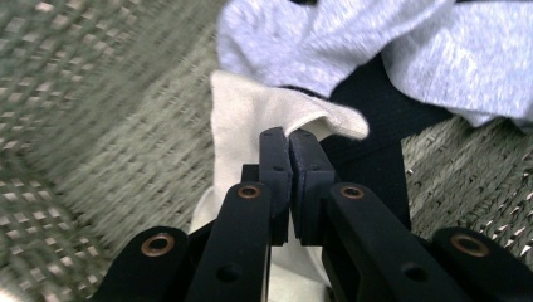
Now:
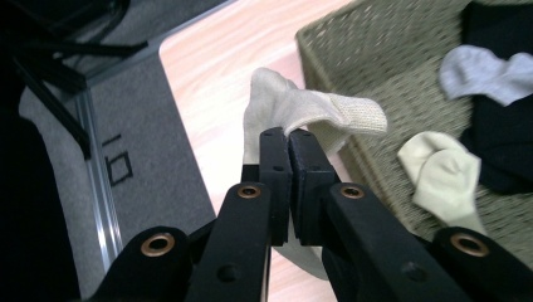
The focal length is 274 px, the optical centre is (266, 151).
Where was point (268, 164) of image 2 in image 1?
on the gripper
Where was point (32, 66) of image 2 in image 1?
out of view
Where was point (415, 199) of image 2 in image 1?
out of view
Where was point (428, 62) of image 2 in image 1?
[199, 42]
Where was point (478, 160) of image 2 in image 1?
hidden
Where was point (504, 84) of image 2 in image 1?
[310, 61]
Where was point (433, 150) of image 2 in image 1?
hidden
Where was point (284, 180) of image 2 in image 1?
on the gripper
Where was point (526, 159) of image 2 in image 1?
[378, 180]
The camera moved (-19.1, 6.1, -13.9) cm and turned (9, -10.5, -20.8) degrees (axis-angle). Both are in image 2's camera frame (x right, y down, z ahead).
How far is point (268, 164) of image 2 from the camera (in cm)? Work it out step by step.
Same point in image 1: it moves with the camera, so can't triangulate
Estimated depth ~ 9.1 cm
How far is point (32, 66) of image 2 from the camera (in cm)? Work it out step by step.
Same point in image 1: out of view, so can't triangulate
Estimated depth ~ 104.7 cm
